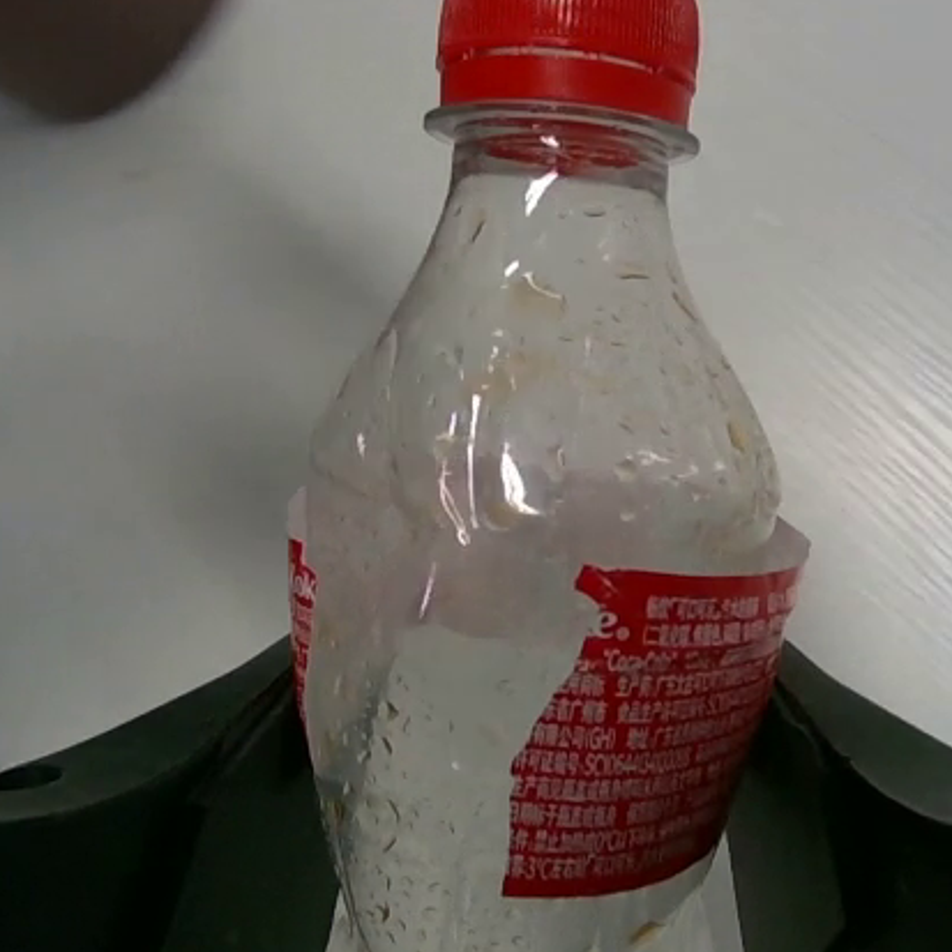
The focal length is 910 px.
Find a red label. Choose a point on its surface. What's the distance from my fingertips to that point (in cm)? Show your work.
Where the fingertips would meet: pixel (545, 616), depth ~ 14.9 cm
Red label: pixel (625, 773), depth ~ 9.0 cm
Forward = object depth - fingertip depth = 9.0 - 14.9 = -5.9 cm
Right of the fingertips ~ 1.1 cm
Down from the fingertips ~ 0.9 cm
Total distance = sqrt(forward**2 + right**2 + down**2) = sqrt((-5.9)**2 + 1.1**2 + 0.9**2) = 6.1 cm
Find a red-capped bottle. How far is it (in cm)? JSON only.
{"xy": [554, 561], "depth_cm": 8.4}
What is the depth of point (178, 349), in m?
0.359
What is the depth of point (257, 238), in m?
0.354
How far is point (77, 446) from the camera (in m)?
0.370
